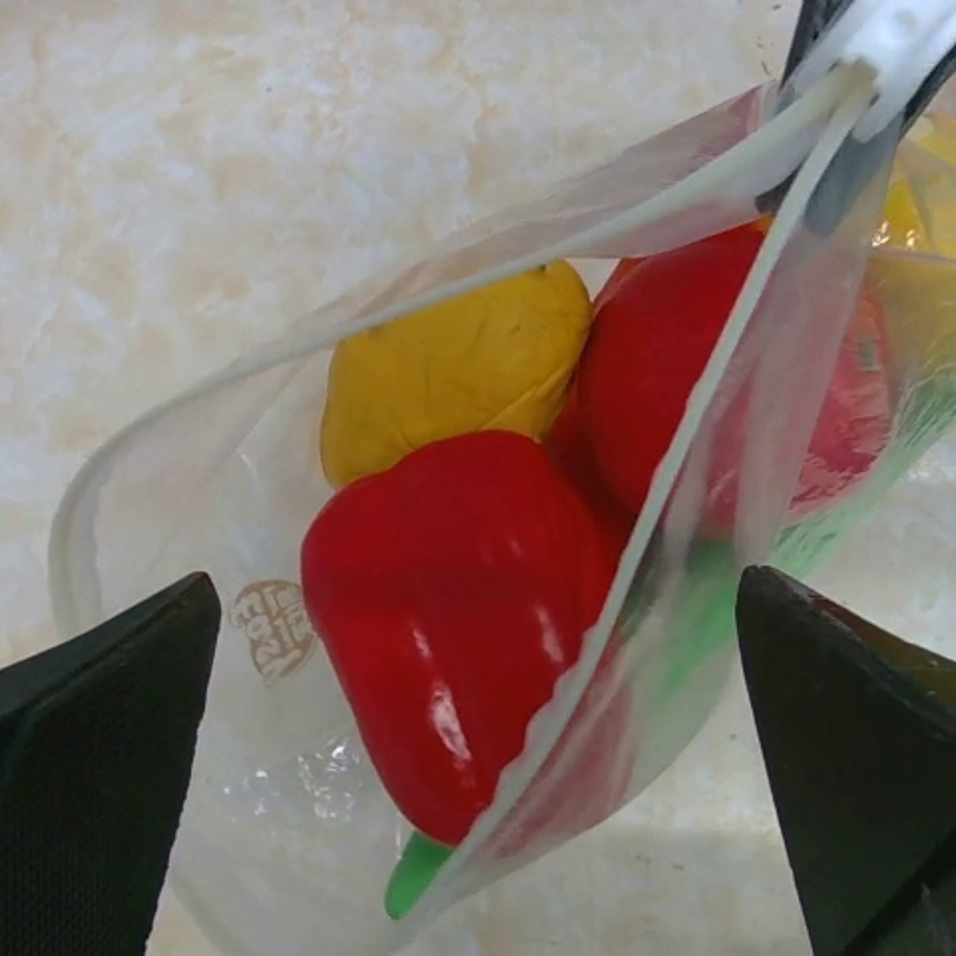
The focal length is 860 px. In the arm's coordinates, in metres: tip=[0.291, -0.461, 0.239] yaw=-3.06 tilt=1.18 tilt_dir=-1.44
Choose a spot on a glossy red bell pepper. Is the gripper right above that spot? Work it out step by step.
Glossy red bell pepper: at (459, 552)
Going straight down, the gripper lands at: (496, 612)
Gap right in the image: about -0.007 m
Gap up in the image: about 0.013 m
Image right, in the arm's axes = (cos(yaw), sin(yaw)) = (cos(-3.06), sin(-3.06)) = (-0.997, -0.082)
Image up, in the arm's axes = (-sin(yaw), cos(yaw)) = (0.082, -0.997)
Move = gap right * image right + gap up * image up = -0.007 * (-0.997, -0.082) + 0.013 * (0.082, -0.997) = (0.008, -0.012) m
New position = tip + move = (0.291, -0.461) + (0.008, -0.012) = (0.299, -0.473) m
Distance to move = sqrt(0.008^2 + (-0.012)^2) = 0.014 m
Lined up (within 0.02 m)? 0.014 < 0.02, so yes
